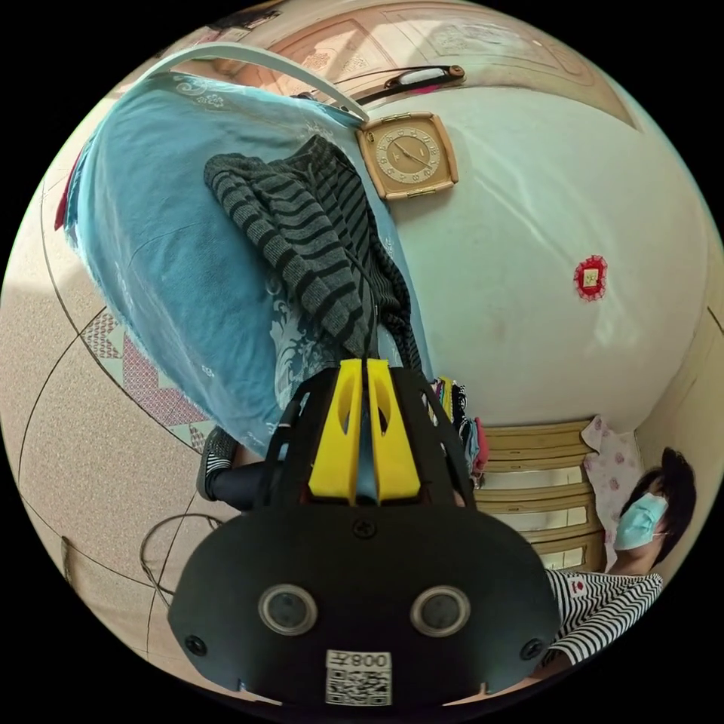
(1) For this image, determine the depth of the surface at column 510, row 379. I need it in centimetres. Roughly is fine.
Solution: That's 212 centimetres.
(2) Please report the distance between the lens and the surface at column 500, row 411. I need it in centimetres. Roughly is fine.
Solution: 254 centimetres from the camera.
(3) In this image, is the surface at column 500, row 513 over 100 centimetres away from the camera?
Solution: yes
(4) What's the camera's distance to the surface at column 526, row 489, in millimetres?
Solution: The surface at column 526, row 489 sits about 2102 millimetres away.
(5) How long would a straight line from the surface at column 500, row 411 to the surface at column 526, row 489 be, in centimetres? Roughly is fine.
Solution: My estimate is 118 centimetres.
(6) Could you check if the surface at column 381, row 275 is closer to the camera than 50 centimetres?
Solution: no
